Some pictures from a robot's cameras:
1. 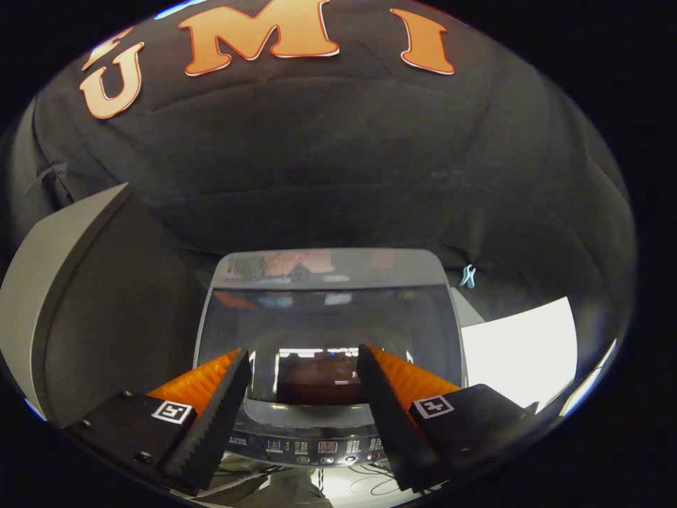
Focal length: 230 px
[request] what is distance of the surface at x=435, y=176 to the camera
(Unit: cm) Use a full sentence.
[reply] The surface at x=435, y=176 appears at a camera distance of 65.4 centimeters.
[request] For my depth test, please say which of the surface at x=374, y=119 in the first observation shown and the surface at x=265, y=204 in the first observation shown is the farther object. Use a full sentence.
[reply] Comparing the surface at x=265, y=204 in the first observation shown and the surface at x=374, y=119 in the first observation shown, the more distant object is the surface at x=265, y=204 in the first observation shown.
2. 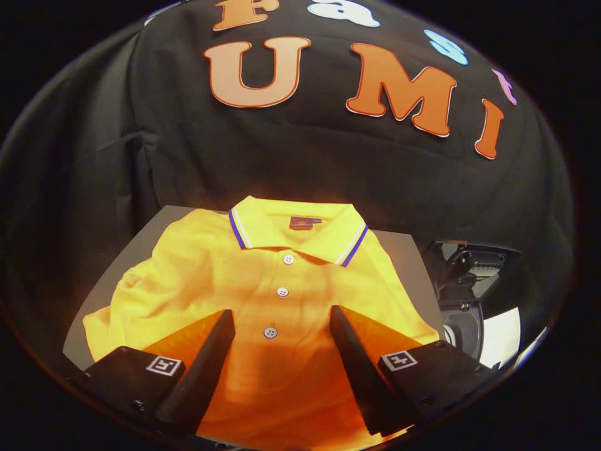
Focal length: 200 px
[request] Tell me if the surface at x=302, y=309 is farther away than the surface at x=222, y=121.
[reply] No
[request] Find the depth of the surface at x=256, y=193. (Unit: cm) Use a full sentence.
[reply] From the lens, the surface at x=256, y=193 is about 71.7 centimeters away.
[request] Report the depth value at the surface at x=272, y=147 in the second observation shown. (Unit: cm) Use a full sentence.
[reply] Relative to the camera, the surface at x=272, y=147 in the second observation shown sits at a depth of 60.3 centimeters.
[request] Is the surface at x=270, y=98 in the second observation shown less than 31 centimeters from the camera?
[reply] No
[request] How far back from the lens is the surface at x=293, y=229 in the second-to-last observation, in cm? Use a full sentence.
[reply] The camera is separated from the surface at x=293, y=229 in the second-to-last observation by 77.6 centimeters.
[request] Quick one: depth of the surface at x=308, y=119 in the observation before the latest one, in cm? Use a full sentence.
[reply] The surface at x=308, y=119 in the observation before the latest one appears at a camera distance of 48.6 centimeters.
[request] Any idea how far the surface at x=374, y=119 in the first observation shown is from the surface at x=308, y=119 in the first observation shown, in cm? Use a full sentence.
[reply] distance from the surface at x=374, y=119 in the first observation shown to the surface at x=308, y=119 in the first observation shown is roughly 17.9 centimeters
